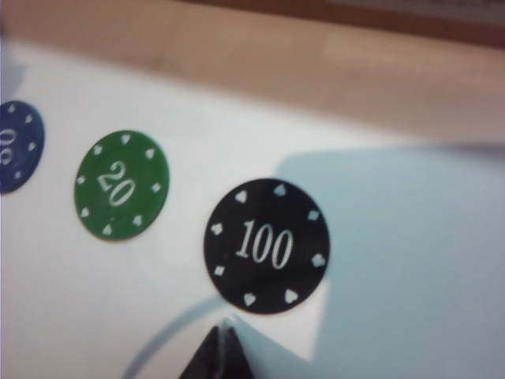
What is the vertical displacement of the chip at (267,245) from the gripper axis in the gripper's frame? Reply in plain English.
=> You need 1.1 cm up.
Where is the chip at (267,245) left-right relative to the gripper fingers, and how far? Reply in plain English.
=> About 1.2 cm right.
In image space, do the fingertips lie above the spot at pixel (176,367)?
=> Yes.
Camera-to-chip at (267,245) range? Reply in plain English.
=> Estimated at 10.7 cm.
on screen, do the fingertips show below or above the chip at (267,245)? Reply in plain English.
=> The fingertips appear below the chip at (267,245) in the frame.
